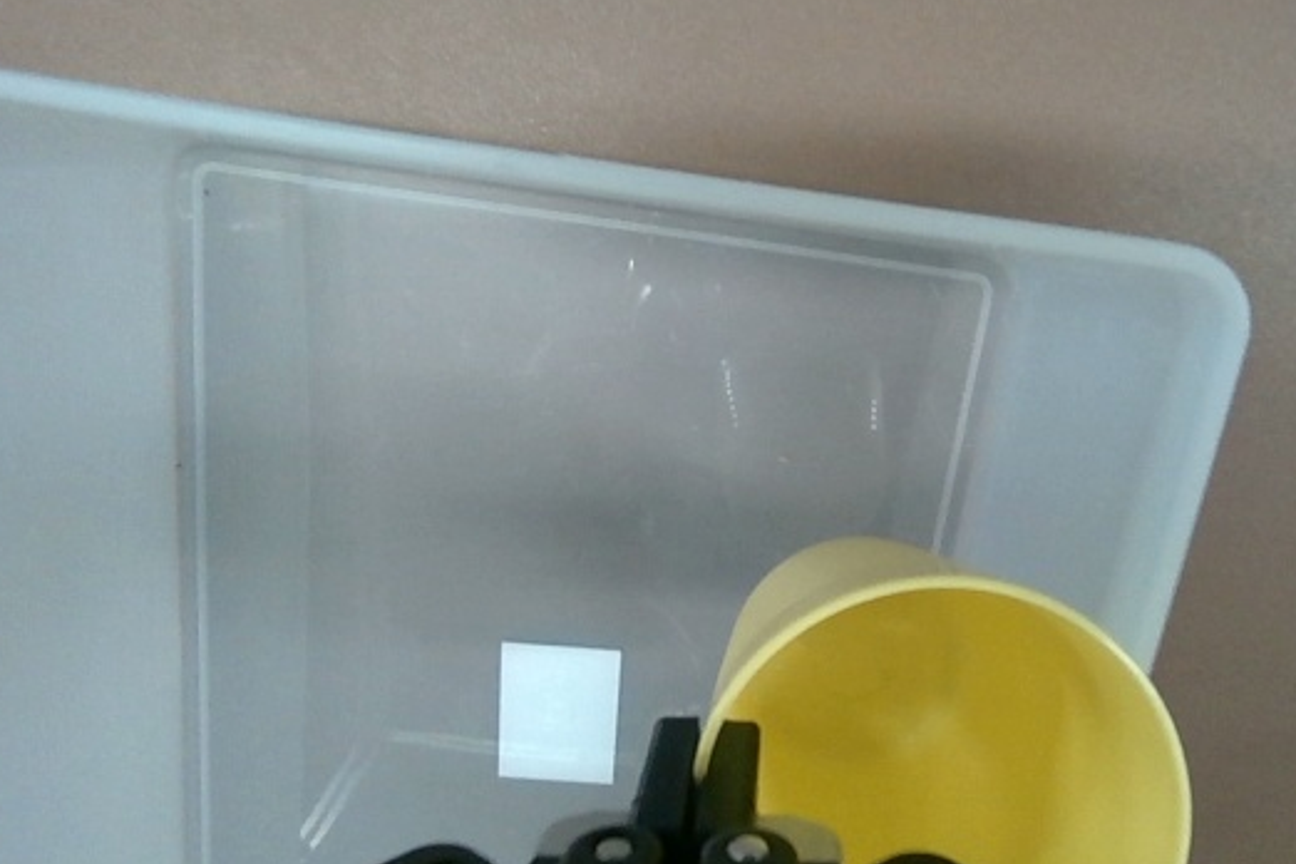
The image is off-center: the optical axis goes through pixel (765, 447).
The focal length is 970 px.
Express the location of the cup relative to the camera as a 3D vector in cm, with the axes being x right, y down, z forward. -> (4.5, 6.7, 21.5)
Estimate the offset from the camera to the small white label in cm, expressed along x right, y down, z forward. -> (-6.1, 7.9, 29.0)
